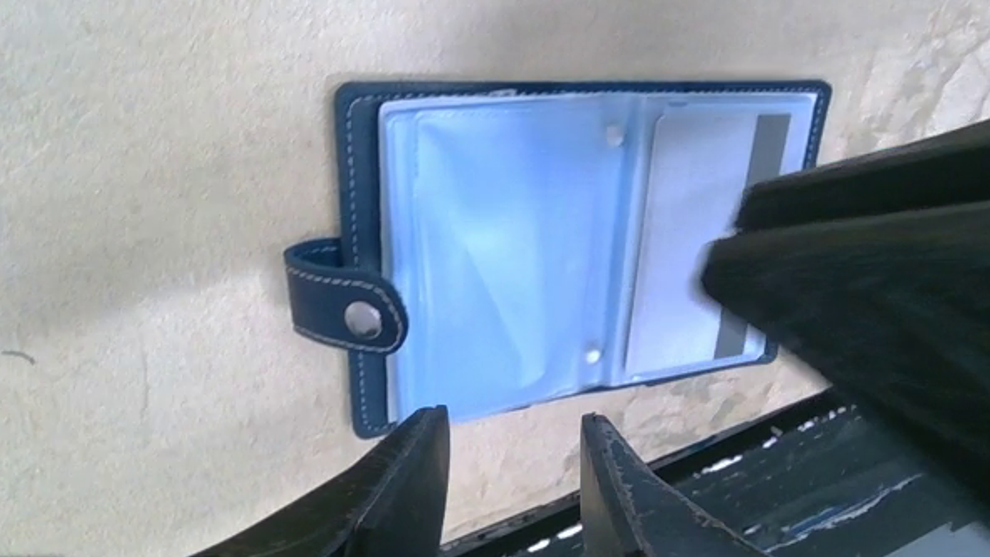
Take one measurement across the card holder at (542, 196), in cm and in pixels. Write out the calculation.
True span ≈ 9.8 cm
Edge pixels: (556, 84), (556, 397)
Apparent span = 397 - 84 = 313 px
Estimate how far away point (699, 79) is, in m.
0.215
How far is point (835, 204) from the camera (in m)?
0.145
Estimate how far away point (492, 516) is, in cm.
25.9
